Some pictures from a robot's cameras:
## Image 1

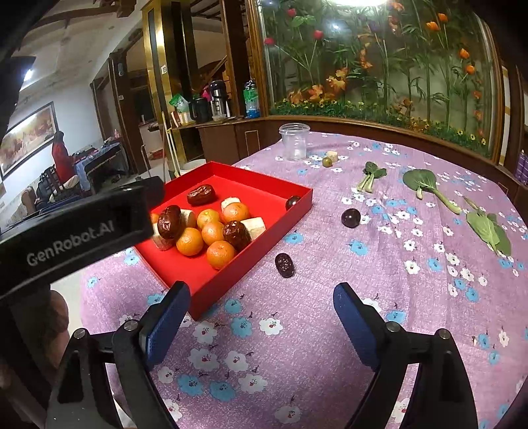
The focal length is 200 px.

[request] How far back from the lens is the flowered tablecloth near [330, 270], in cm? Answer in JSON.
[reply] {"estimate_cm": 21.1}
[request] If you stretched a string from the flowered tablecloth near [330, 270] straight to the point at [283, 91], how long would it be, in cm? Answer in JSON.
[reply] {"estimate_cm": 153.7}
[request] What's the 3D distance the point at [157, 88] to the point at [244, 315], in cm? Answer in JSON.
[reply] {"estimate_cm": 245.1}
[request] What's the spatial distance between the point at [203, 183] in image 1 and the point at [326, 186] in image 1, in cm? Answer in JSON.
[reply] {"estimate_cm": 24.5}
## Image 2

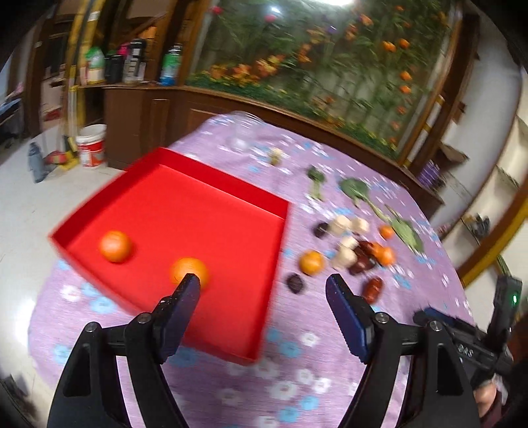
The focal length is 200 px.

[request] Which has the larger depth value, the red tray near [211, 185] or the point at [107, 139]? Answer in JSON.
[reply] {"estimate": "point at [107, 139]"}
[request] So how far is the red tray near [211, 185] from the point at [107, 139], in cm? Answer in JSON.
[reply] {"estimate_cm": 162.3}
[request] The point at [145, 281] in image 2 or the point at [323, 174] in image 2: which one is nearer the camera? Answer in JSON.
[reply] {"estimate": "point at [145, 281] in image 2"}
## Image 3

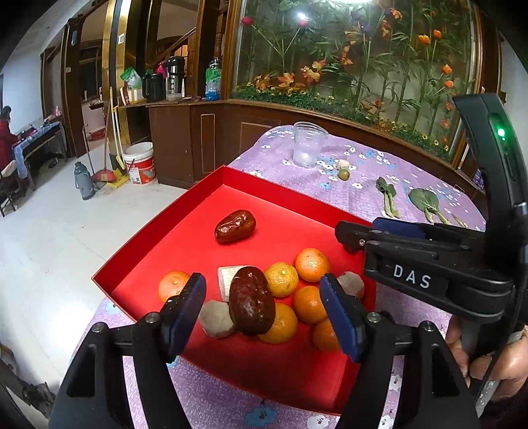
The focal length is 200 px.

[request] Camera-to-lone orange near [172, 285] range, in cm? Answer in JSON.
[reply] {"estimate_cm": 14.9}
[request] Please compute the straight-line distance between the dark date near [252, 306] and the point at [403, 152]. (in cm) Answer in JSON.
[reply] {"estimate_cm": 147.7}
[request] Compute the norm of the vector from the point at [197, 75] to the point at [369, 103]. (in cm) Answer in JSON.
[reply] {"estimate_cm": 121.8}
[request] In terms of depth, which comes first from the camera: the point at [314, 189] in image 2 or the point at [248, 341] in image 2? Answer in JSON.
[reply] {"estimate": "point at [248, 341] in image 2"}
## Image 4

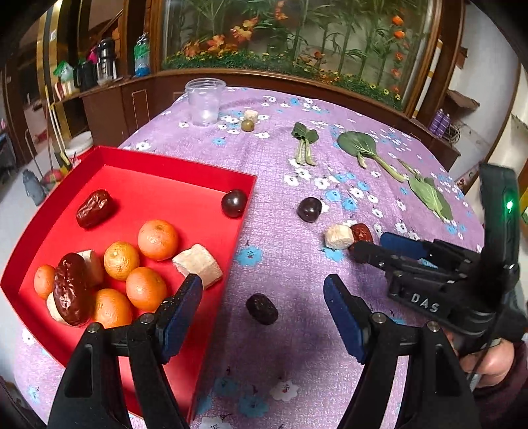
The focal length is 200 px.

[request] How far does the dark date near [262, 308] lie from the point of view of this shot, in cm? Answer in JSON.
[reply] {"estimate_cm": 14.2}
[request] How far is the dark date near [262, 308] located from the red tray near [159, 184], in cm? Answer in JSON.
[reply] {"estimate_cm": 18.5}
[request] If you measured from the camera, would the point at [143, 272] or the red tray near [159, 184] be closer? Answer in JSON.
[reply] {"estimate": "point at [143, 272]"}
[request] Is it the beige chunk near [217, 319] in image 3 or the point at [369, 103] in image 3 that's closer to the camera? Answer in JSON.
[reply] {"estimate": "beige chunk near [217, 319] in image 3"}
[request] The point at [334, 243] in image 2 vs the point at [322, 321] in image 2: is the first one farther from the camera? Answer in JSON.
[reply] {"estimate": true}
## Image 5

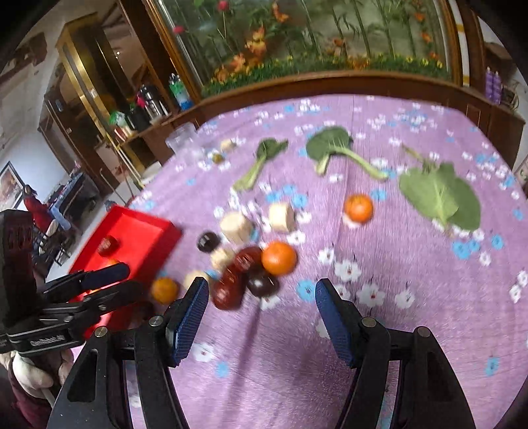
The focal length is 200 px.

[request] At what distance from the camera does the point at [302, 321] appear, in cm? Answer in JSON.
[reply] {"estimate_cm": 16.8}
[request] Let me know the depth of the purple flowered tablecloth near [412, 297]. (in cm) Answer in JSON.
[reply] {"estimate_cm": 14.2}
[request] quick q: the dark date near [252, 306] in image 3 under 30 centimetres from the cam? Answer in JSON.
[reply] {"estimate": true}
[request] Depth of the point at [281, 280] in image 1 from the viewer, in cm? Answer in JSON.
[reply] {"estimate_cm": 21.0}
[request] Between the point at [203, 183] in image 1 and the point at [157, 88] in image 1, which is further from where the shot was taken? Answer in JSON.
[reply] {"estimate": "point at [157, 88] in image 1"}
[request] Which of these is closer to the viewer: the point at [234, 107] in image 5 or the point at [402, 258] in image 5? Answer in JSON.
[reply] {"estimate": "point at [402, 258] in image 5"}
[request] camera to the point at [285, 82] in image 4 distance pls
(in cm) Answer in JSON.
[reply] {"estimate_cm": 102.0}
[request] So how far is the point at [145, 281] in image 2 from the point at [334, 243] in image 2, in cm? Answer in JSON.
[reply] {"estimate_cm": 28.5}
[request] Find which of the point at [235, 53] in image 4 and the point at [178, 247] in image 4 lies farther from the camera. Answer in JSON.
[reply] {"estimate": "point at [235, 53] in image 4"}
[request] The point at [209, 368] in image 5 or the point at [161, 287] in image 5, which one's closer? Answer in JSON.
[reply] {"estimate": "point at [209, 368] in image 5"}
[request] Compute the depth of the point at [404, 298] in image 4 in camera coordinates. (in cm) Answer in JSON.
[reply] {"estimate_cm": 10.3}
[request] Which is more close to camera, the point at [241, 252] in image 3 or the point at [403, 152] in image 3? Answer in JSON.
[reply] {"estimate": "point at [241, 252] in image 3"}
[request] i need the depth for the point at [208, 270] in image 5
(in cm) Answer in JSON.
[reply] {"estimate_cm": 23.8}
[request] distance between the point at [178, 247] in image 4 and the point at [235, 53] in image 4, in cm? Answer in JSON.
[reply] {"estimate_cm": 132.0}
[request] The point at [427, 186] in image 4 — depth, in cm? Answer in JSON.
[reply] {"estimate_cm": 31.5}
